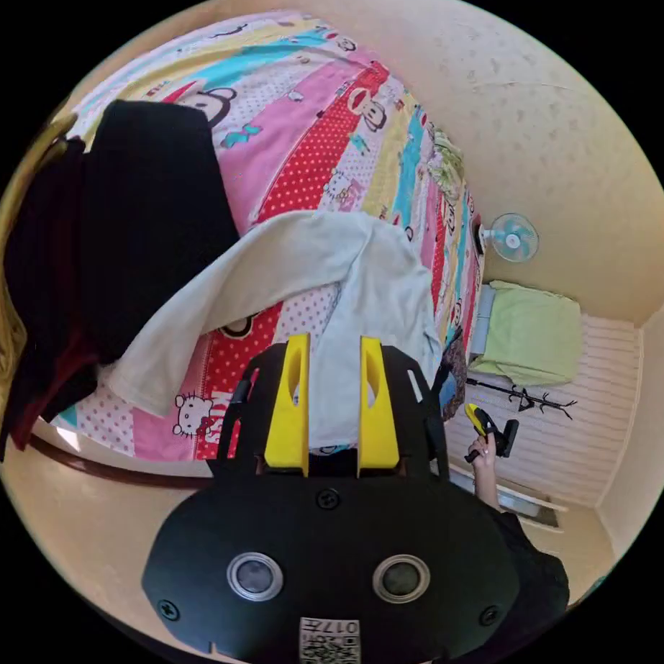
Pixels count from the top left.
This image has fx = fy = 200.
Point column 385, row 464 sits 5.9 cm from the camera.
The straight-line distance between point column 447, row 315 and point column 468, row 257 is 49.2 cm.
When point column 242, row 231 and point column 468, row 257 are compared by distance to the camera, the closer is point column 242, row 231.
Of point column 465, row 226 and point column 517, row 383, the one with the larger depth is point column 517, row 383.
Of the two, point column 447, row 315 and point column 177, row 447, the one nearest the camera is point column 177, row 447.
